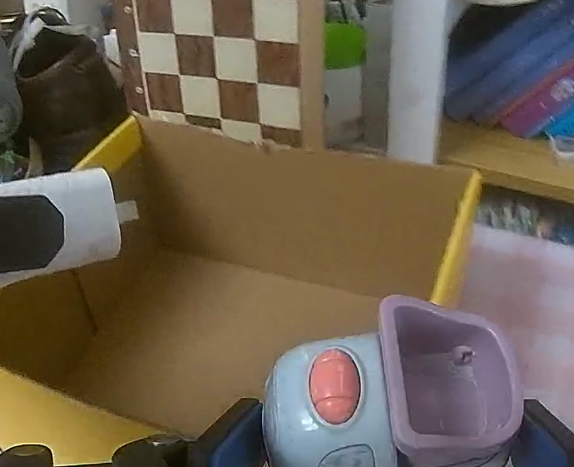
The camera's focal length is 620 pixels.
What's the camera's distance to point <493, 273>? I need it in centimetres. Approximately 45.1 cm.
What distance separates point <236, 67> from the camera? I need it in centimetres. Close to 40.2 cm.
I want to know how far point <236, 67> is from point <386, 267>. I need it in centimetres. Close to 16.7 cm.
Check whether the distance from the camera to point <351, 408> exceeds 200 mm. Nope.
